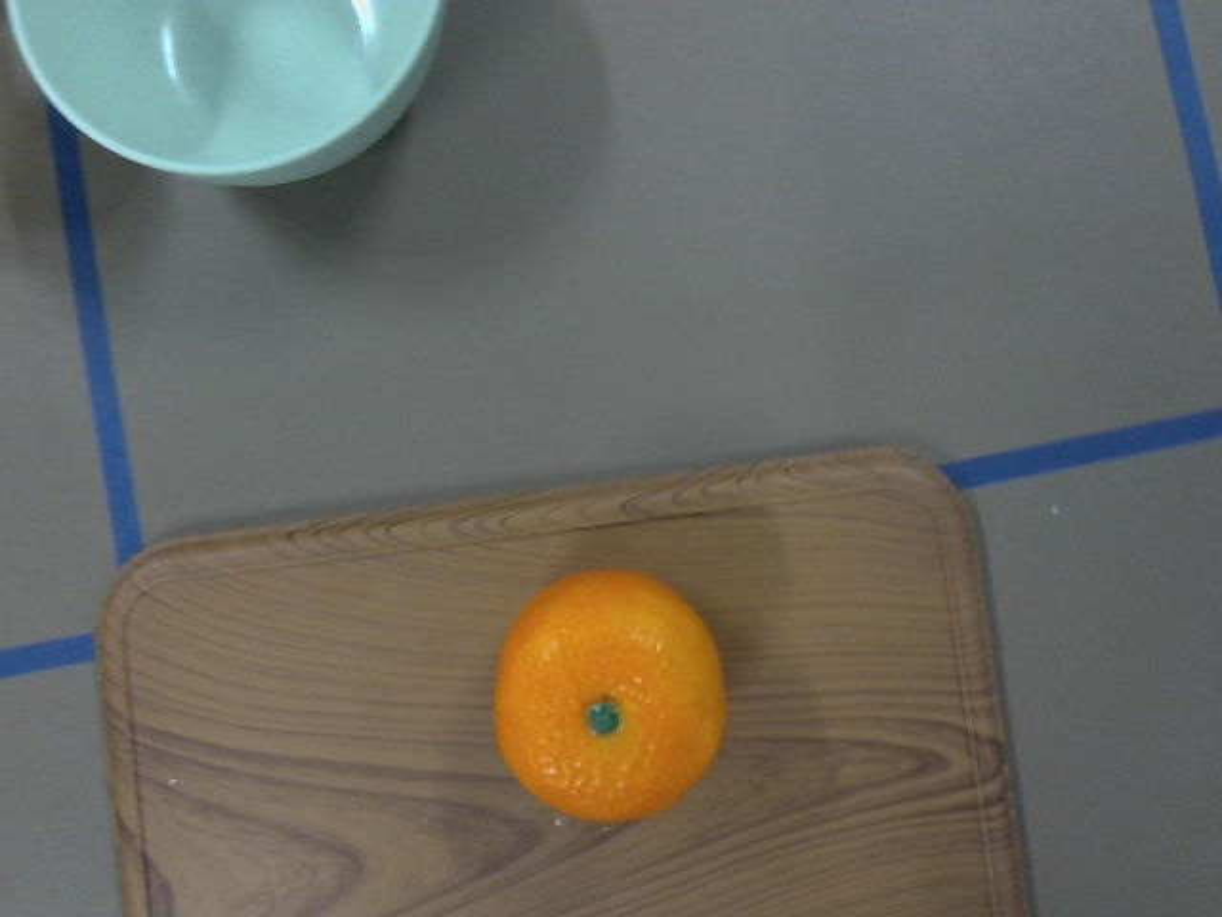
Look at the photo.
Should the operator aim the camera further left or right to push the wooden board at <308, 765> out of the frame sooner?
Right.
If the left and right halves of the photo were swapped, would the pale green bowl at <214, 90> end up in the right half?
Yes.
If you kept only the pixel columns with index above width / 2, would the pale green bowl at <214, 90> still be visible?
No.
